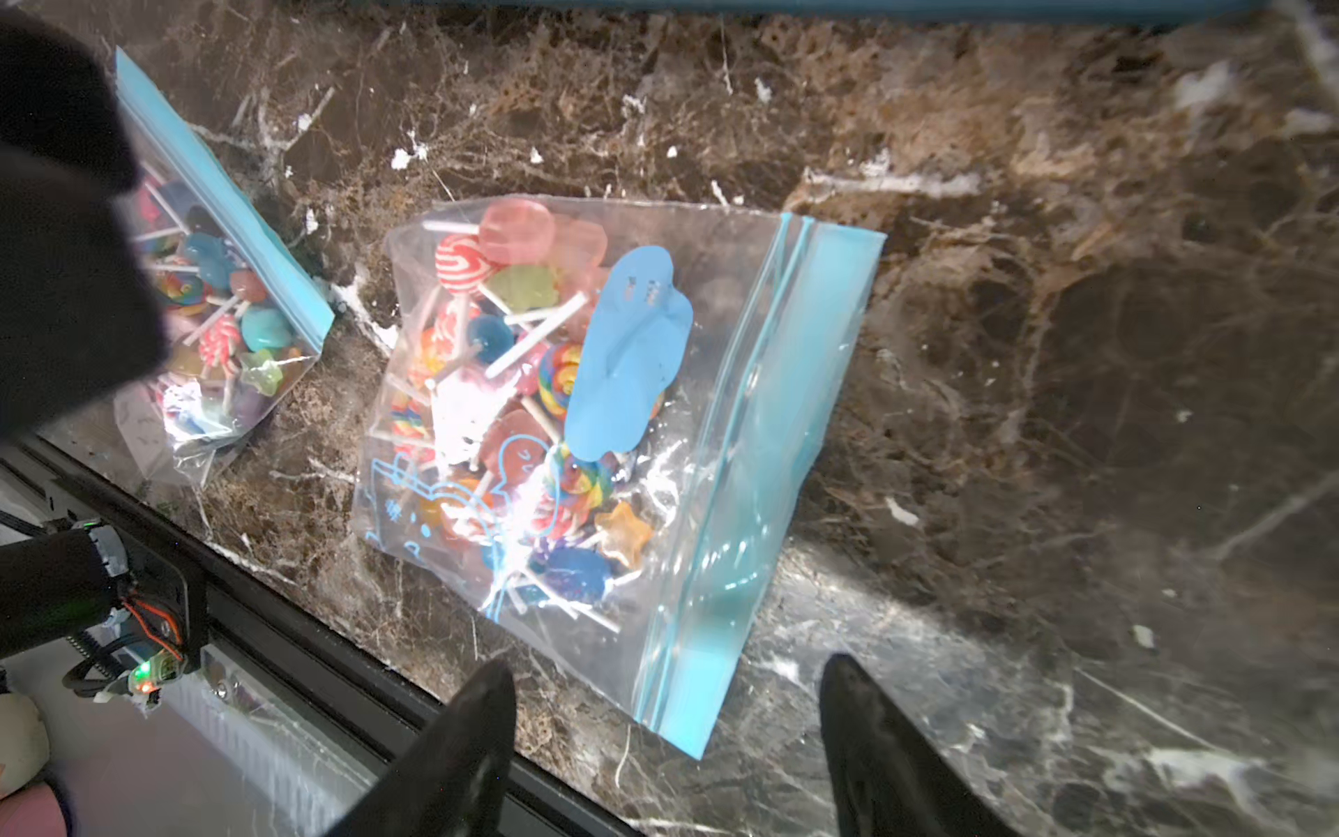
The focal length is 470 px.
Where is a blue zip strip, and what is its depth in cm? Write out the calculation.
Position in the image: (164, 129)
Edges: (116, 64), (327, 333)
Span in pixels = √((327 − 116)² + (333 − 64)²) = 342 px
Physical span ≈ 15.7 cm
Distance = focal length × physical span ÷ span in pixels = 470 × 15.7 ÷ 342 = 21.6 cm
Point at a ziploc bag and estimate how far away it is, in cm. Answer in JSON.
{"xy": [588, 463], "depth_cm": 13.2}
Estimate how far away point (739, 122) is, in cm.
13.3
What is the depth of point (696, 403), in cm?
11.7
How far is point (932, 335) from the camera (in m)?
0.121
